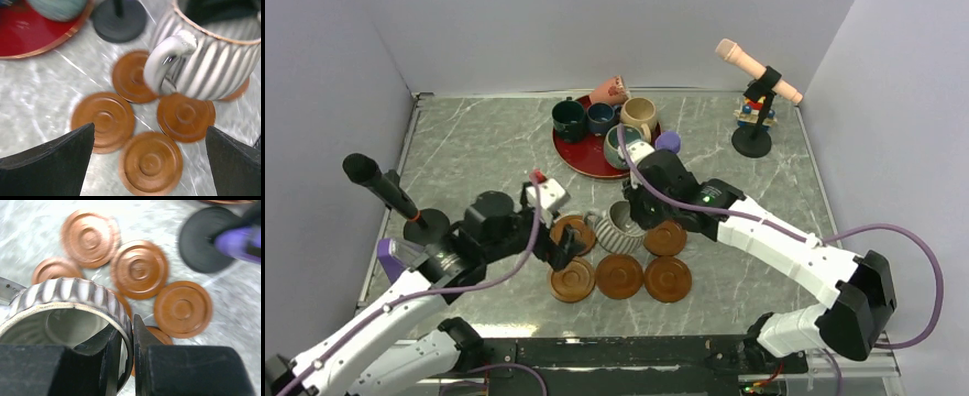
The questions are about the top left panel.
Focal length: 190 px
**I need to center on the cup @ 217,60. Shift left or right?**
Right

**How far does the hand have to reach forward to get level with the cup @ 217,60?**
Approx. 1.4in

